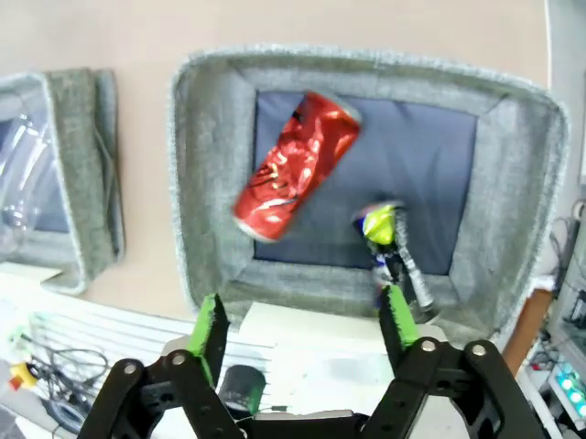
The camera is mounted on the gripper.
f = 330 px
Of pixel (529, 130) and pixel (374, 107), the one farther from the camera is pixel (374, 107).
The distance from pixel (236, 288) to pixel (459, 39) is 13 in.
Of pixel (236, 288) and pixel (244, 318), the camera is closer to pixel (244, 318).
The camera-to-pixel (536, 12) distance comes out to 9 in.
